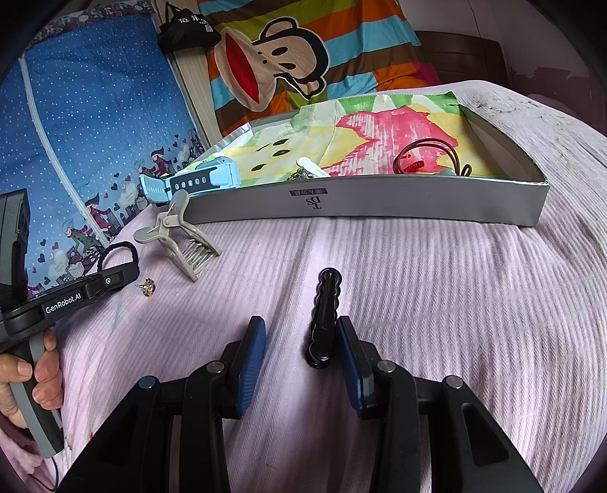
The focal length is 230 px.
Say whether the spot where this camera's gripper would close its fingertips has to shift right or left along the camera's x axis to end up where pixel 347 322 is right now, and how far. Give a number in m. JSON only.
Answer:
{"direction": "right", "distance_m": 0.020}

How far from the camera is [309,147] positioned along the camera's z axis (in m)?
0.258

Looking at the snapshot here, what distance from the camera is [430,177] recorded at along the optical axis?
0.345 ft

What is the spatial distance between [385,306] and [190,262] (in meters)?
0.138

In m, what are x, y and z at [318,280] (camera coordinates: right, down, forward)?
(0.010, 0.008, 0.125)

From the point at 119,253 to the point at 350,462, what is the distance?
10.55 inches

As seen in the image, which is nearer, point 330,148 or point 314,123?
point 330,148

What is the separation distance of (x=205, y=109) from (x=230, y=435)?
1.479 meters

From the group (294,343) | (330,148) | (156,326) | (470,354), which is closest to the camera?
(470,354)

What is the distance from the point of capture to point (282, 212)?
0.163 metres

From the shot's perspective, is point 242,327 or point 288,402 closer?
point 288,402

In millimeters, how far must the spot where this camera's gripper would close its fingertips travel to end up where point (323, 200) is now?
79

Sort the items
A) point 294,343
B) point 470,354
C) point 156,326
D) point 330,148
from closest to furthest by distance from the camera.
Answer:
point 470,354 < point 294,343 < point 156,326 < point 330,148

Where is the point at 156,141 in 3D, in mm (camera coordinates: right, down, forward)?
(-616, -527, 761)

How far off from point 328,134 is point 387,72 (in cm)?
112.0

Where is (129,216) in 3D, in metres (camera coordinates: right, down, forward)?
(-0.642, -0.180, 0.700)

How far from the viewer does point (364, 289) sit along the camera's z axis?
114 millimetres

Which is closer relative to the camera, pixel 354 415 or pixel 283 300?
pixel 354 415

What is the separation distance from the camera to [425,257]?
0.110m

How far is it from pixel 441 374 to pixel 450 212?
3.72 inches

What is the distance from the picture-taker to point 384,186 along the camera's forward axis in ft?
0.394

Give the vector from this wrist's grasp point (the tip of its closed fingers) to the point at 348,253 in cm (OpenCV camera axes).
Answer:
(2.7, -4.2, 0.2)

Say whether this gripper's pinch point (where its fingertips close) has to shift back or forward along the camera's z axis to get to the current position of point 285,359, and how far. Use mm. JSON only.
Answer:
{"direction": "back", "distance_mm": 32}

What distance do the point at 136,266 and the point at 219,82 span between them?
143.0 centimetres

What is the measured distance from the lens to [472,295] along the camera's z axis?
86 mm

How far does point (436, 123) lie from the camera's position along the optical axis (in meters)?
0.216

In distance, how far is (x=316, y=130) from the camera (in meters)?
0.293
